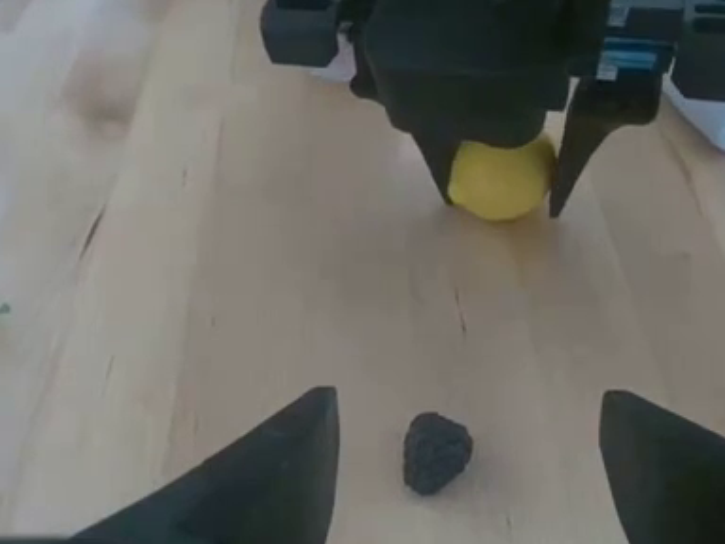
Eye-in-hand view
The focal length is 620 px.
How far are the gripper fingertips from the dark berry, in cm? Roughly 10.1 centimeters.
